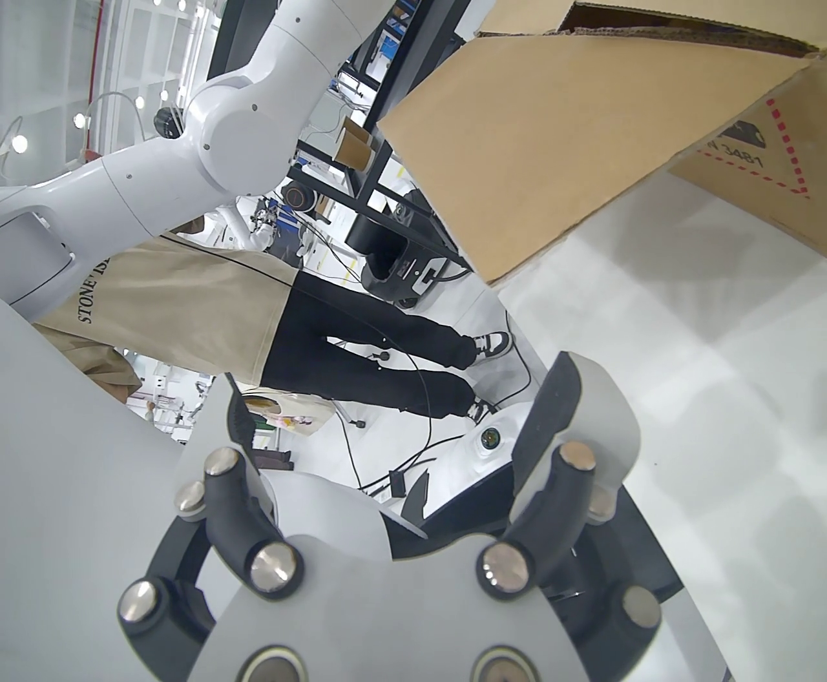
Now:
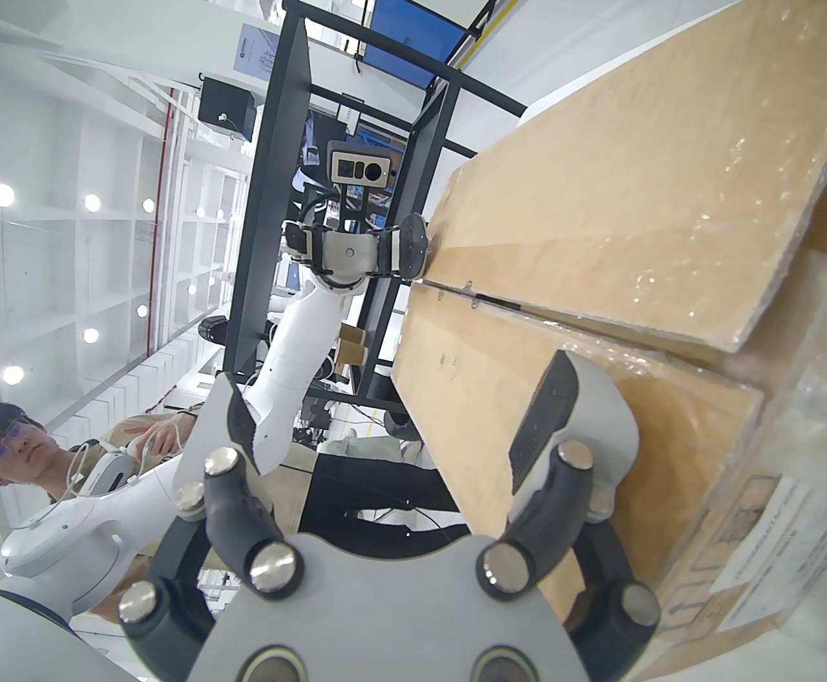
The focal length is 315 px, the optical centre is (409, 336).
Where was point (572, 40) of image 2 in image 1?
out of view
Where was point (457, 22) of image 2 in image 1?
out of view
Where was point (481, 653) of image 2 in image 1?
on the gripper
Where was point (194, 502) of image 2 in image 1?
on the gripper
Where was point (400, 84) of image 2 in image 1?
out of view
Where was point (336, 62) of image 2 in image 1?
out of view
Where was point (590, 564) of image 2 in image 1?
on the gripper
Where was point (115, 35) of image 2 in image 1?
out of view
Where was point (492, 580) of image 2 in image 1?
on the gripper
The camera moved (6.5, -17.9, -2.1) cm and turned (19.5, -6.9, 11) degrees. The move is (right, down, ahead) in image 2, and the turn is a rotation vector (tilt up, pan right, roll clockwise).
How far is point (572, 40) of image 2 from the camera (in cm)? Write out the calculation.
Match in image 1: out of view, so can't triangulate
Depth by eye ≈ 137.1 cm
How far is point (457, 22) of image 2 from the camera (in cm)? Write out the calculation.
Match in image 1: out of view, so can't triangulate
Depth by eye ≈ 234.3 cm
